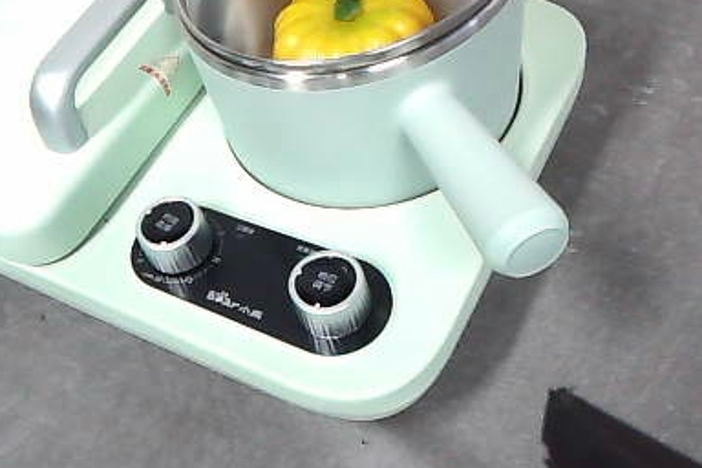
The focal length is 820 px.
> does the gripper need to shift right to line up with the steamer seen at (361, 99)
yes
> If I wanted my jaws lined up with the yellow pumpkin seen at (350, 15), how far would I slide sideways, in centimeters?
right by 5.3cm
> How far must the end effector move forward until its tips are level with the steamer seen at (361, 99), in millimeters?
221mm
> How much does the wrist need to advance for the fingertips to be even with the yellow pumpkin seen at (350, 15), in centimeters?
29.7cm
